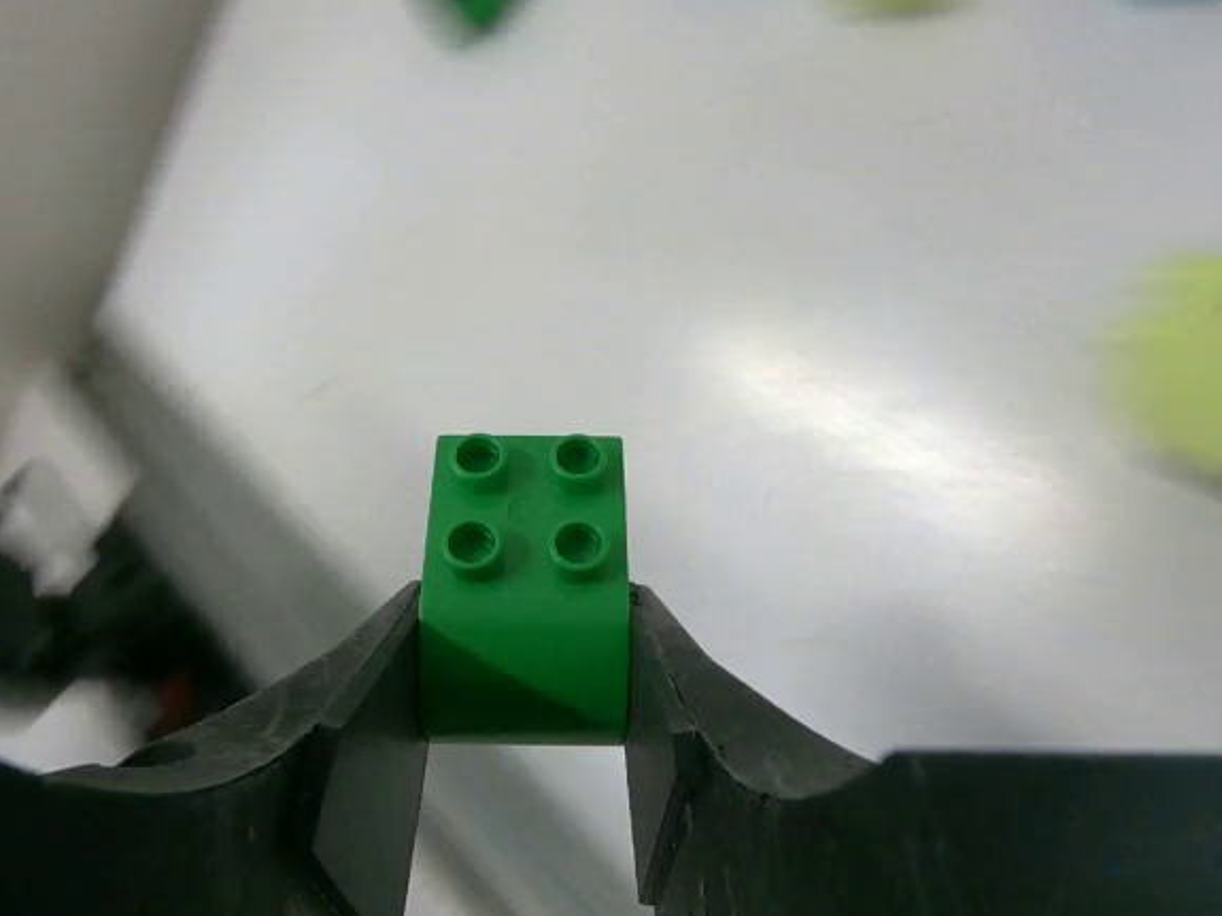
Need the green lego seen at <525, 598>'s length. Reply in plain English.
My estimate is 5.2 cm.
